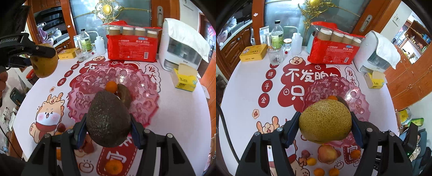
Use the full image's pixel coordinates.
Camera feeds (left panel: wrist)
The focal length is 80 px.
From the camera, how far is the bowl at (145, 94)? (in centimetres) 24.6 cm.
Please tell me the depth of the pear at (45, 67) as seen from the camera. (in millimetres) 111 mm.
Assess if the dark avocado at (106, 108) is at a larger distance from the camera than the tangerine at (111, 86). Nope.
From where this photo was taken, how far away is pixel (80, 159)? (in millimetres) 178 mm.
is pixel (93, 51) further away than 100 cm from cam Nope.
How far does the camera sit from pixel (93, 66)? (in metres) 0.445 m.
